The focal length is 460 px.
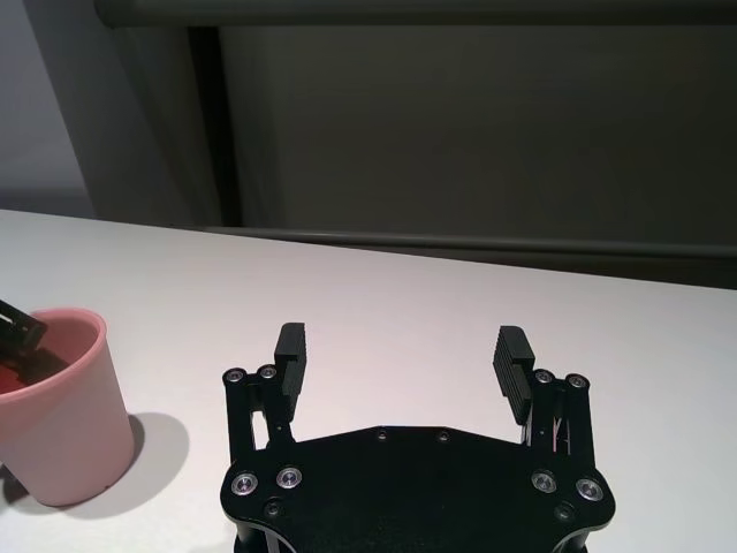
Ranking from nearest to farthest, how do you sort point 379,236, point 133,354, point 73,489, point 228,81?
point 73,489, point 133,354, point 379,236, point 228,81

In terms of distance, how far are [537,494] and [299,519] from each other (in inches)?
2.11

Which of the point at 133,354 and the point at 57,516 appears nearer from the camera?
the point at 57,516

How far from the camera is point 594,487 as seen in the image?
107mm

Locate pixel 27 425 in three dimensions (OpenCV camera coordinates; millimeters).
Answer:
(-151, 63, 197)

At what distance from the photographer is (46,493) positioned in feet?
0.74

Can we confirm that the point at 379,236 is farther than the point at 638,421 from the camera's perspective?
Yes

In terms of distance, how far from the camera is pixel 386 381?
1.021 ft

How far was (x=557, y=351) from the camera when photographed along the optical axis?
0.34m

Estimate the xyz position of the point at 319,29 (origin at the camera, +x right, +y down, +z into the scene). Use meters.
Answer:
(-0.090, -0.438, 0.784)

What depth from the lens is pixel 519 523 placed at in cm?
9.7

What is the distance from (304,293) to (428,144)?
55.5cm

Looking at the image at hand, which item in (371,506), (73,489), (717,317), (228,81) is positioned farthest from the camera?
(228,81)

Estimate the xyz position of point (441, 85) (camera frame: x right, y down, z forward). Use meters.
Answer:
(0.126, -0.349, 0.807)

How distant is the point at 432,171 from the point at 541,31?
294 millimetres

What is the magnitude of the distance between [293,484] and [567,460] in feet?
0.22

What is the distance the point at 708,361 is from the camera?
12.75 inches

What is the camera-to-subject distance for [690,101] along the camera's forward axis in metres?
0.78

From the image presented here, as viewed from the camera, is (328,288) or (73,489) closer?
(73,489)

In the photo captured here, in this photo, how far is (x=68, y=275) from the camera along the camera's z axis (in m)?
0.44

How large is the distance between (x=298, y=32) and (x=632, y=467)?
0.81 metres

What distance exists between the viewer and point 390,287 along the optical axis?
1.363 ft

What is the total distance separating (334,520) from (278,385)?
2.05 inches
